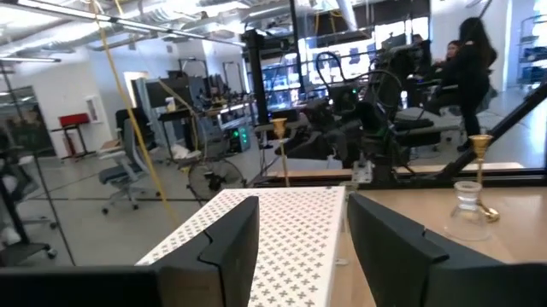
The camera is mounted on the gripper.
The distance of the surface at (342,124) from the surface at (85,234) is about 3.01 m.
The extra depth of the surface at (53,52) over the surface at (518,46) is 1.37 m.
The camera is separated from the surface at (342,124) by 0.61 m.
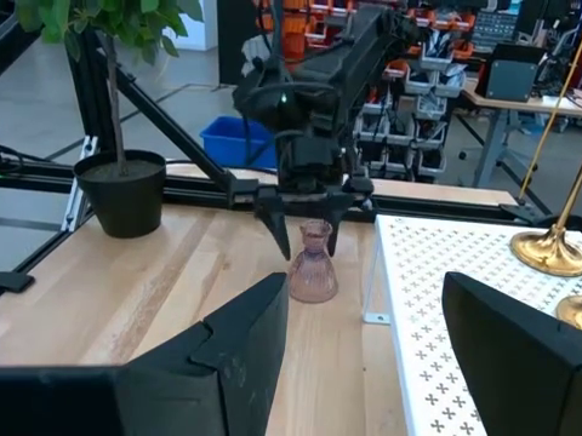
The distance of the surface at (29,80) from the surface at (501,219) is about 4.93 m.
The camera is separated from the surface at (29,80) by 4.27 m.
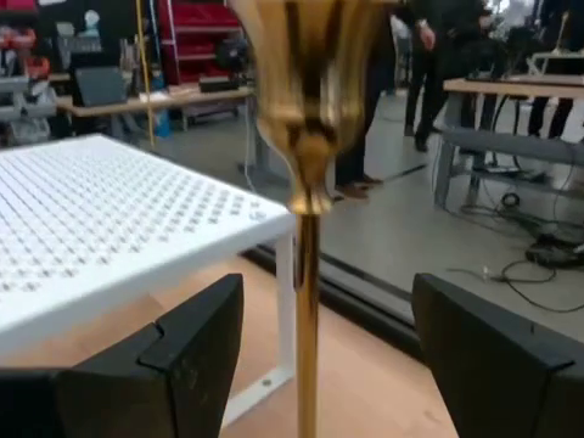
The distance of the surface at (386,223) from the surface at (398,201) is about 0.40 m.
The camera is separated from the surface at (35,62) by 1.90 m.
